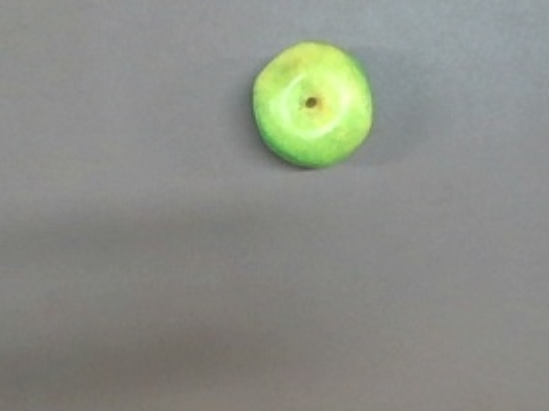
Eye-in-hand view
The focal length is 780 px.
Say whether point <56, 174> is located less than 1000 mm from the camera that shot this. Format: JSON
Answer: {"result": true}
Depth of point <116, 386> from the viewer? [mm] Format: JSON
Answer: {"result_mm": 591}
From point <56, 174>, how far is point <426, 142>? [mm] Format: JSON
Answer: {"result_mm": 270}
In this picture, how far from the camera is point <520, 342>? [mm] Format: JSON
Answer: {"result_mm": 574}
Does point <488, 286> lie beyond 400 mm of the camera? Format: JSON
Answer: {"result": true}
depth from camera for point <426, 142>
[mm] Format: JSON
Answer: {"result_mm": 559}
is the camera less than 780 mm away from point <426, 254>
Format: JSON
Answer: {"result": true}
